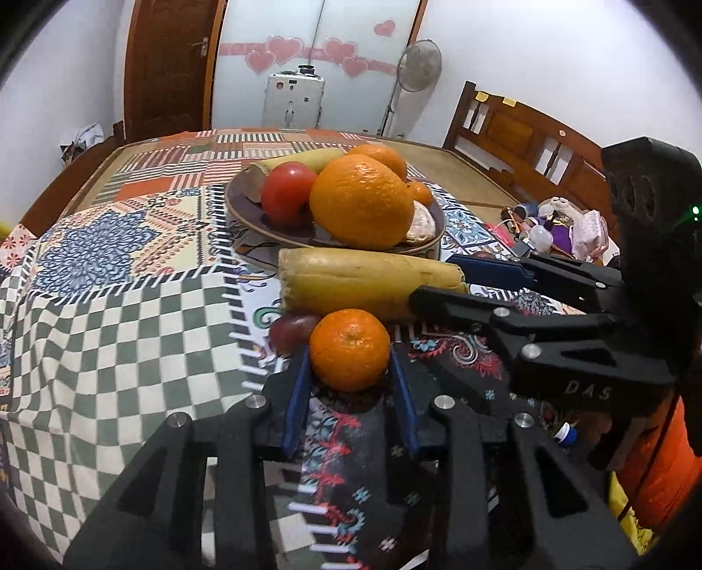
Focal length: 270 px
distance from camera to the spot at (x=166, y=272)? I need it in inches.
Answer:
6
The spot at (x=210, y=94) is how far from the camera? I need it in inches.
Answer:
54
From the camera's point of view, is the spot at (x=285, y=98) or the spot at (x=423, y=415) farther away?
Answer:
spot at (x=285, y=98)
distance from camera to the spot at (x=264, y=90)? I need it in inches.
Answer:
61
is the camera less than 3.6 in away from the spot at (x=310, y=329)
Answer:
no
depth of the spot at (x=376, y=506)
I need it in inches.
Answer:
3
